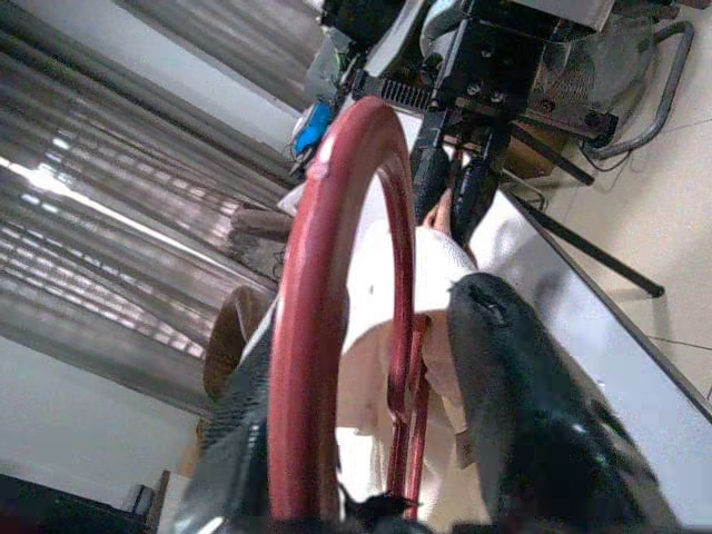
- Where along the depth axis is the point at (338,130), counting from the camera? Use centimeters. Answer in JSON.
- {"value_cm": 6.3}
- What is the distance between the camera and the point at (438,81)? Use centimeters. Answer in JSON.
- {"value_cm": 21.1}
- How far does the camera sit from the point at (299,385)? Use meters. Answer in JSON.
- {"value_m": 0.062}
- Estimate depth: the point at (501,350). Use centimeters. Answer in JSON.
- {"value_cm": 7.1}
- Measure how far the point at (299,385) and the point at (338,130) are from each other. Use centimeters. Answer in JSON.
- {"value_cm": 3.6}
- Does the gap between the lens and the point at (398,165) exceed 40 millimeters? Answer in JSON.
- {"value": true}
